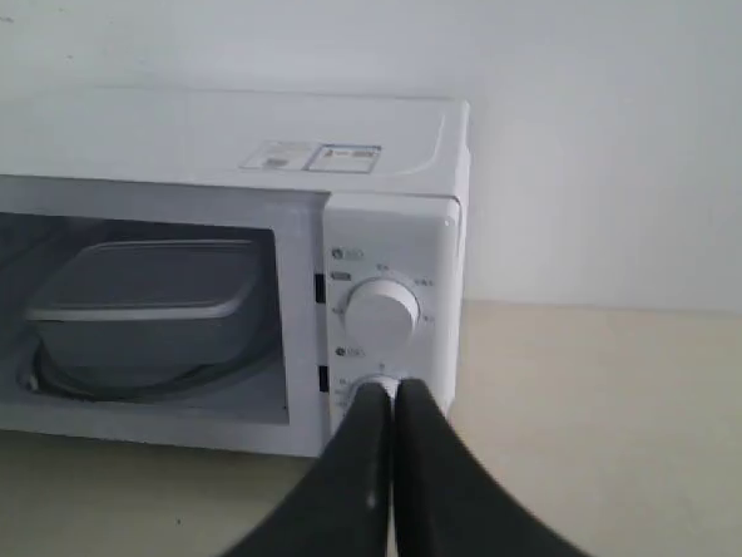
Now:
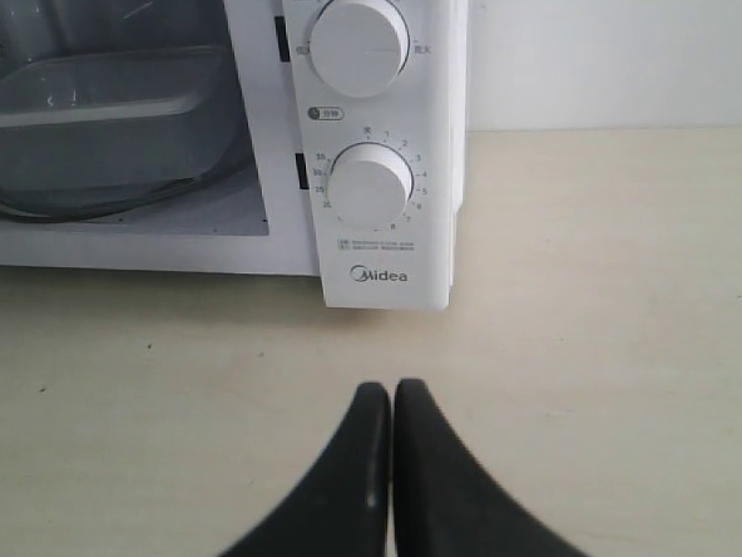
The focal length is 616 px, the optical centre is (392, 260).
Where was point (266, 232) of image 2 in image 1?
[286, 420]
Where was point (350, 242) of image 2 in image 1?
hidden
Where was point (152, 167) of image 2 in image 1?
[190, 353]
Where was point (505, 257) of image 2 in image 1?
[486, 440]
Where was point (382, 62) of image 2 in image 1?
[398, 328]
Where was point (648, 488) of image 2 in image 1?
out of view
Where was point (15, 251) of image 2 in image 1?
[64, 424]
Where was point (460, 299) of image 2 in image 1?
hidden
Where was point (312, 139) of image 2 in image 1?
[337, 368]
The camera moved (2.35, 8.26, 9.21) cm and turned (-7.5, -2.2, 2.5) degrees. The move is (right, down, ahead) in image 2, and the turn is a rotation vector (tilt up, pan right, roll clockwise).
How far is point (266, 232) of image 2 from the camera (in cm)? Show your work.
Same point in image 1: (286, 420)
Lens distortion: small
With the camera's turn undone = (286, 420) rotated by (7.5, 2.2, -2.5) degrees = (318, 339)
Parallax in y = 339 - 232 = 107 px
Pixels from centre = 339 - 260 = 79 px
Depth = (focal length · move down - pixels from centre · move ahead) / parallax = (616 · 8.26 - 79 · 9.21) / 107 = (5088.16 - 727.59) / 107 = 4360.57 / 107 = 40.8 cm
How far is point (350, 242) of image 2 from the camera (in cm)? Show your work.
Same point in image 1: hidden, so can't triangulate
Estimated depth ≈ 35.8 cm
